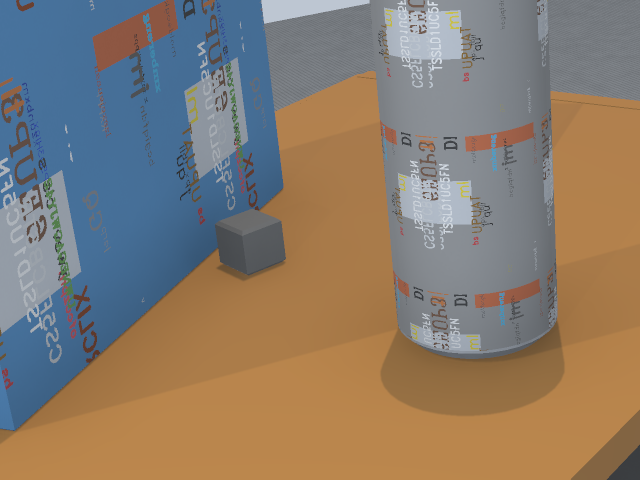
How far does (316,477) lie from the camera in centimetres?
35.8

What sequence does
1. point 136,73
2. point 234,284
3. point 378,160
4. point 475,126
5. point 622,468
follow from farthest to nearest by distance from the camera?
point 378,160 > point 622,468 > point 234,284 > point 136,73 > point 475,126

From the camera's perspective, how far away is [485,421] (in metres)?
0.376

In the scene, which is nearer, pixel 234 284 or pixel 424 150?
pixel 424 150

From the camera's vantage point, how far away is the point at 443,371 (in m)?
0.406

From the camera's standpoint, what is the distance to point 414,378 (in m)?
0.404

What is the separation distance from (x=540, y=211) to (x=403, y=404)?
7.3cm

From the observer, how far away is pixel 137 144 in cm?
45.5

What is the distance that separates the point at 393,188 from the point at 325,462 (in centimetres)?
8.9

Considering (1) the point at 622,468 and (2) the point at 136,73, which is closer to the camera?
(2) the point at 136,73

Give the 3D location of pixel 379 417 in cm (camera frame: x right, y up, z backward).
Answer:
(1.8, -5.3, -38.4)

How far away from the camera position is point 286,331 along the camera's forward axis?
0.443 m

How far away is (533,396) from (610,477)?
185mm

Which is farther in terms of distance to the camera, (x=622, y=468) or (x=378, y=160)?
(x=378, y=160)

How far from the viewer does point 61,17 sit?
407 mm

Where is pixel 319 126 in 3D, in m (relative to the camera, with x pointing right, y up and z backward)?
(0.000, 0.057, -0.651)

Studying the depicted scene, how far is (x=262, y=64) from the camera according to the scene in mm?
545

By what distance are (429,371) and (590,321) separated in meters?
0.060

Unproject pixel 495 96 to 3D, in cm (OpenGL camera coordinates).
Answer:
(5.1, 4.2, -37.4)

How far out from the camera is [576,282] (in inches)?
17.92

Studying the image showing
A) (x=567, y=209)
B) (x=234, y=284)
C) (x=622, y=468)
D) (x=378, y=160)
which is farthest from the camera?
(x=378, y=160)

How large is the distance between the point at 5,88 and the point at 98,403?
0.338ft

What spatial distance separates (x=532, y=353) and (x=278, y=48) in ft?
14.371
